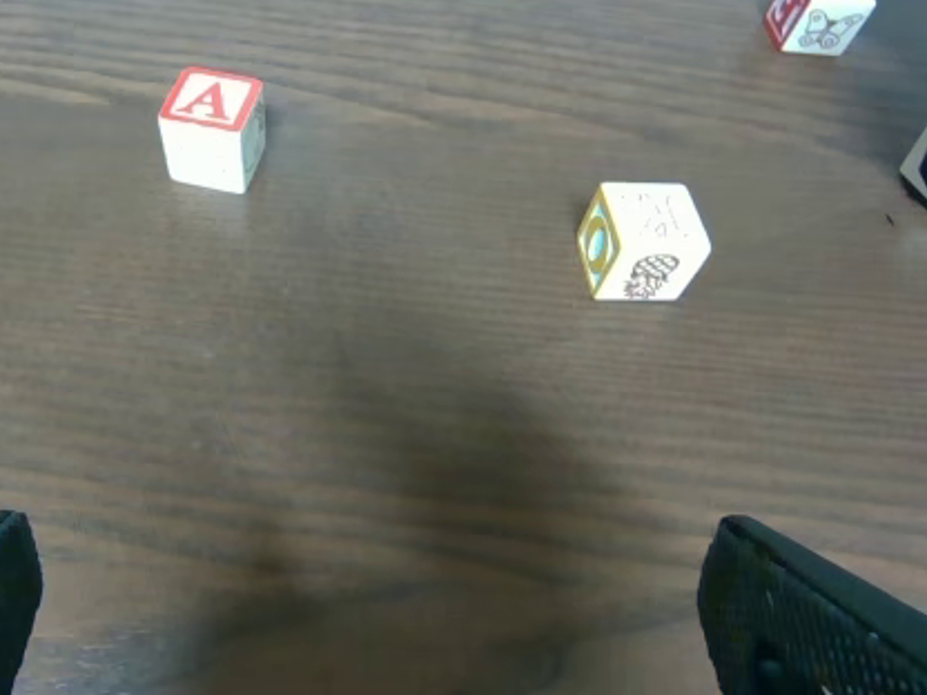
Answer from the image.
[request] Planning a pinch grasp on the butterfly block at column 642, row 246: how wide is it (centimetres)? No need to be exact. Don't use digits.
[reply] four centimetres
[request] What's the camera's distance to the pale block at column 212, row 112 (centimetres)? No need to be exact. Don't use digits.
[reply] twenty-five centimetres
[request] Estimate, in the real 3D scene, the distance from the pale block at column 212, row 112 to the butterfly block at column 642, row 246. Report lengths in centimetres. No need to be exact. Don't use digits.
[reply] fifteen centimetres
